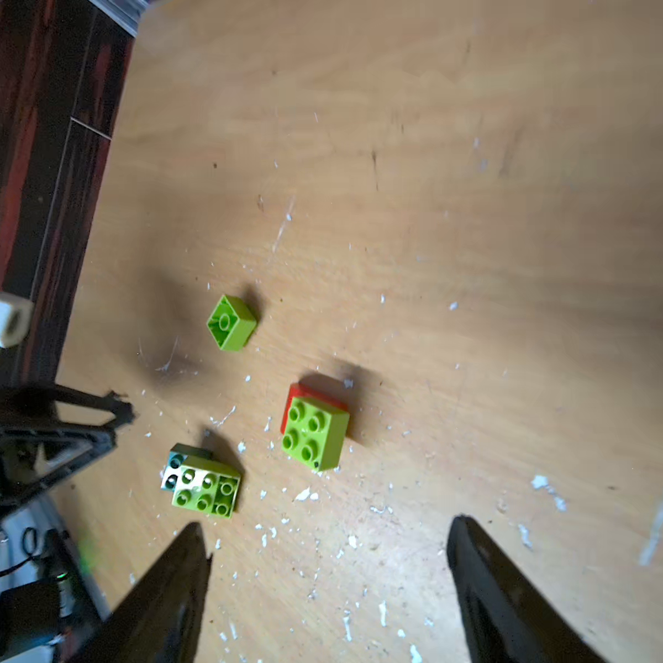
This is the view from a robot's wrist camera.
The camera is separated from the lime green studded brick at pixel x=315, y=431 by 8.2 inches.
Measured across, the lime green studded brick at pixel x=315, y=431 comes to 1.4 inches.
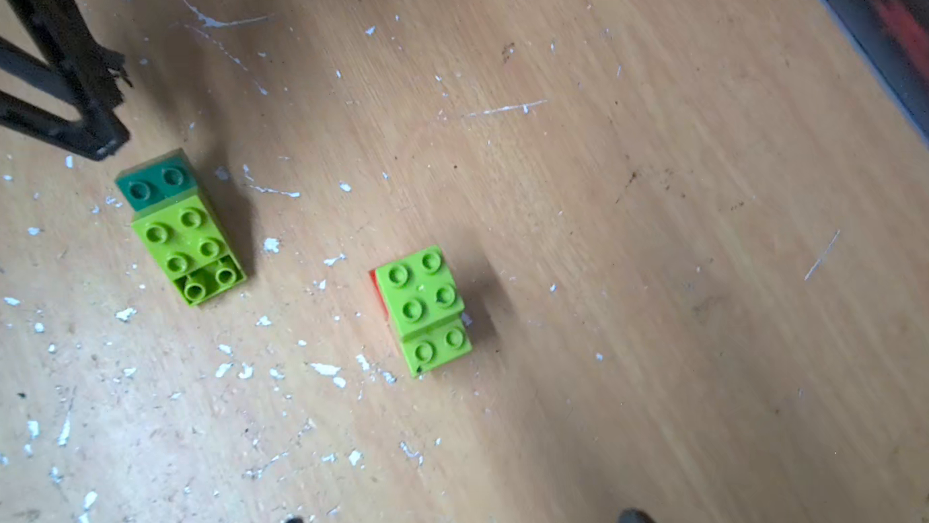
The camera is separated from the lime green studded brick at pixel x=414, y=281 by 8.1 inches.
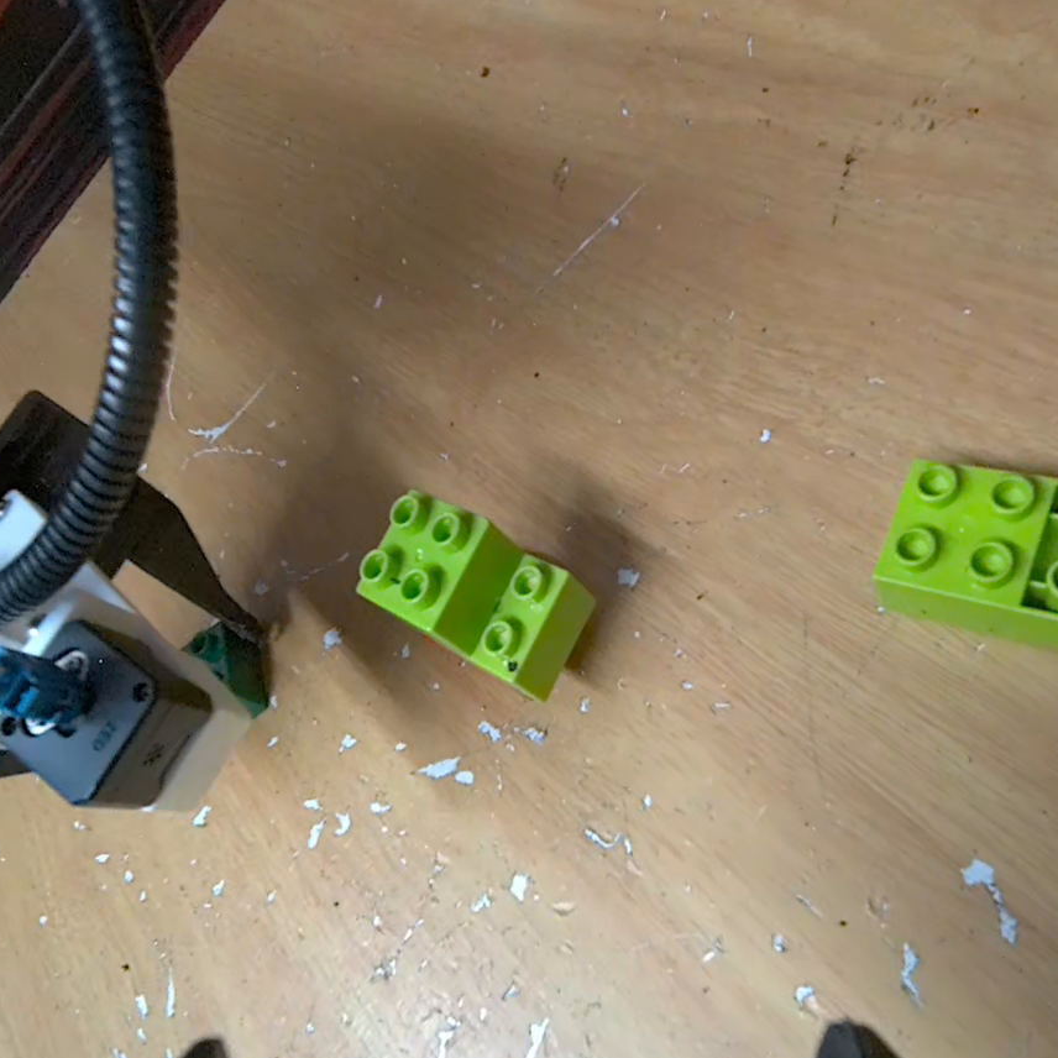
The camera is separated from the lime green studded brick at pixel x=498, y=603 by 8.9 inches.
